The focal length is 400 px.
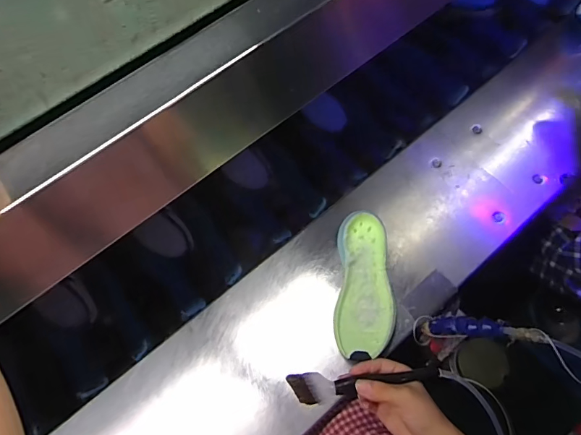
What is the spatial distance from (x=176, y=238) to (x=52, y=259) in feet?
0.703

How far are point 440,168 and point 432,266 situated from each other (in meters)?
0.178

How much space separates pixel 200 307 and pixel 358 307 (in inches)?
10.91

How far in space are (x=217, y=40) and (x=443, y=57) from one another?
0.701 meters

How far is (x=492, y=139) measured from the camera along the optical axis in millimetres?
721

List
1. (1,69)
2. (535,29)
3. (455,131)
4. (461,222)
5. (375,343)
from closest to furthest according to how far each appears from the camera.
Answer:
(1,69)
(375,343)
(461,222)
(455,131)
(535,29)

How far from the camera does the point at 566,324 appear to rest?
3.317ft

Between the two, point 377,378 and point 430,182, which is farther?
point 430,182

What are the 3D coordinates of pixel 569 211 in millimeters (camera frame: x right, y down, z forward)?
(578, -13, 788)

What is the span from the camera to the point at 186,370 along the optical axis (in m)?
0.624

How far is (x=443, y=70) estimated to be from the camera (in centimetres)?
83.6

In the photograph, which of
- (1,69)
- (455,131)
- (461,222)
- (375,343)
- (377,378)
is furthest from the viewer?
(455,131)

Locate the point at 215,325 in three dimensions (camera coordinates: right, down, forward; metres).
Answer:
(-0.116, 0.171, 0.647)

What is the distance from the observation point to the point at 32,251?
2.333ft

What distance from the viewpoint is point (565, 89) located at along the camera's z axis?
29.59 inches

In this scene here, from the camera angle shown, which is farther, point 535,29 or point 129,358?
point 535,29

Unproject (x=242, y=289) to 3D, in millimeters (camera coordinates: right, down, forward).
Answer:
(-78, 117, 661)

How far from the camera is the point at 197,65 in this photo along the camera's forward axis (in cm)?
28.3

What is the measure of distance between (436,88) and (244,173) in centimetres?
44.7

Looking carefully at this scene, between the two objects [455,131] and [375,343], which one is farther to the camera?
[455,131]

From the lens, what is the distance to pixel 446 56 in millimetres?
837

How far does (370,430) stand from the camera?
0.583 m

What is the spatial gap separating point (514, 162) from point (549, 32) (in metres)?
0.390
